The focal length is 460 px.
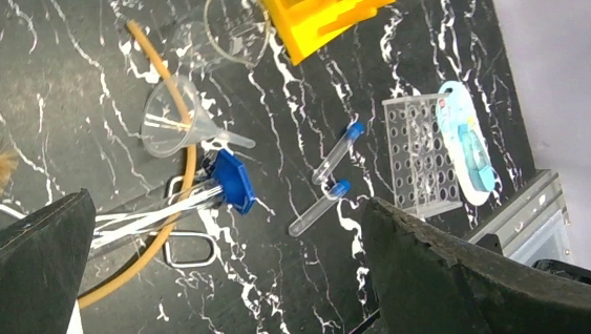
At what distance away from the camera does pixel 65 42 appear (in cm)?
31.4

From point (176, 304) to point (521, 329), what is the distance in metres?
0.336

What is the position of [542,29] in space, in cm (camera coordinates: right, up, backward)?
(34.1, 19.3, -67.7)

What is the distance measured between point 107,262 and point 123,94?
0.131 metres

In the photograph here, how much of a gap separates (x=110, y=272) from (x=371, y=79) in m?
0.339

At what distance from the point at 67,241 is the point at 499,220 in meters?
0.650

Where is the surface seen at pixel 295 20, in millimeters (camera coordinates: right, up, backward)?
(-1, 140, -432)

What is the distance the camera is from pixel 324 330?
1.545ft

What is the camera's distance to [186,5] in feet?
1.233

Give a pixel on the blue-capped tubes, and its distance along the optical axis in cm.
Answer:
(336, 157), 47.6 cm

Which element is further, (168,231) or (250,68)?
(250,68)

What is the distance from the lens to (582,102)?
0.686 m

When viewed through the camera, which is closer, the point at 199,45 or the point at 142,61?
the point at 142,61

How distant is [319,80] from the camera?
47.0cm

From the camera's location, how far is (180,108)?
36.6cm

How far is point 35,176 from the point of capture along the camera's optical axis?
0.988 feet

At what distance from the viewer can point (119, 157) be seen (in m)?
0.339
